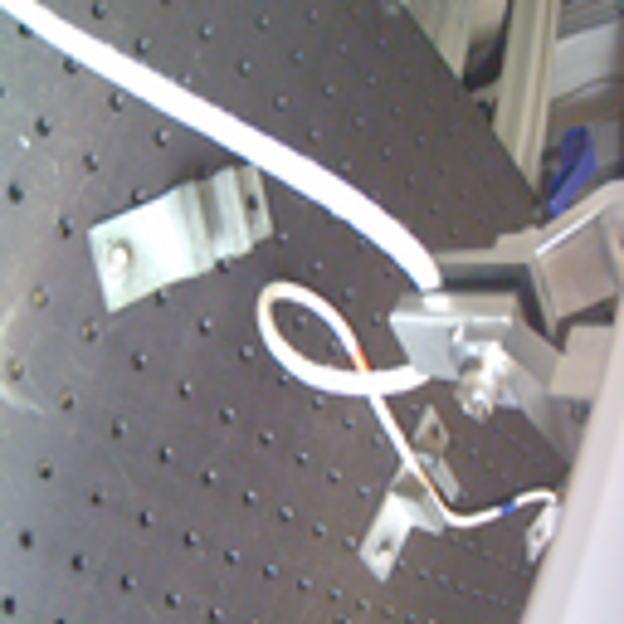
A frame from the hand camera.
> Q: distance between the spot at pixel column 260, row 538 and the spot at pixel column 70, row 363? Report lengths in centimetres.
11.9 centimetres
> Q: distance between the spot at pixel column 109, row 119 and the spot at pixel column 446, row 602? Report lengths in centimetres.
32.3 centimetres
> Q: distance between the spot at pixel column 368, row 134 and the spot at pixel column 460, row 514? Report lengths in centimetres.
21.2 centimetres
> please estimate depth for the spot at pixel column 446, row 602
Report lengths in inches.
13.8 inches
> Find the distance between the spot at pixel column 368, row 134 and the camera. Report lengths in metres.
0.304 metres
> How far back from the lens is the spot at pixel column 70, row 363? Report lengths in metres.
0.205 metres
